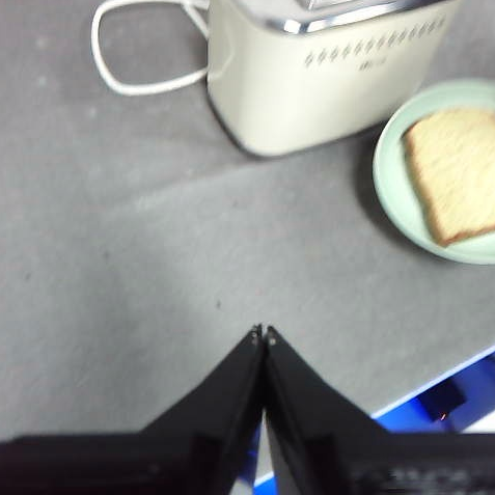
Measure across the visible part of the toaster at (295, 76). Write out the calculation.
Actual size ≈ 24.6 cm
Opposite edges: (208, 76), (423, 76)
Apparent size = 423 - 208 = 215 px
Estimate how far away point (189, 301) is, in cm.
46.0
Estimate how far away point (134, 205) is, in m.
0.51
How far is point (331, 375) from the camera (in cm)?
43.9
